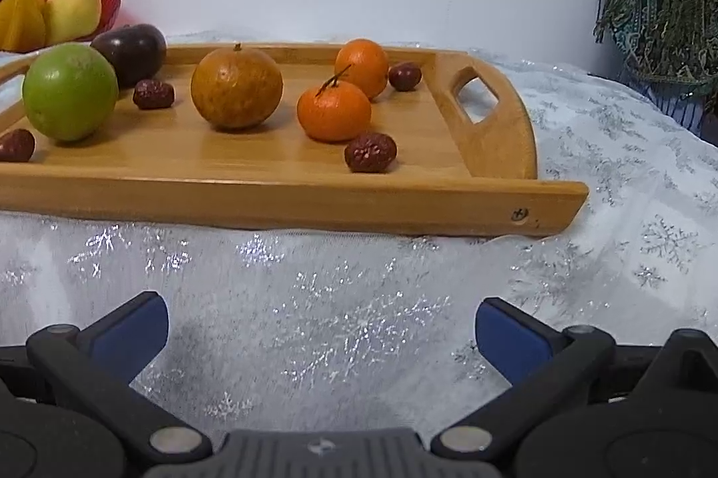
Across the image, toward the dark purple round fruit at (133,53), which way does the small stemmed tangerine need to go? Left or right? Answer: Left
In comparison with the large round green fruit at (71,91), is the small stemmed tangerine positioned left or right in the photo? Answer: Right
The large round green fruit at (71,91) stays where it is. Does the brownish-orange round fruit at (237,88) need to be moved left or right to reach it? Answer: Left
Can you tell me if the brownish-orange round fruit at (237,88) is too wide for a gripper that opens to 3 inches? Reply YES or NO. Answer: NO
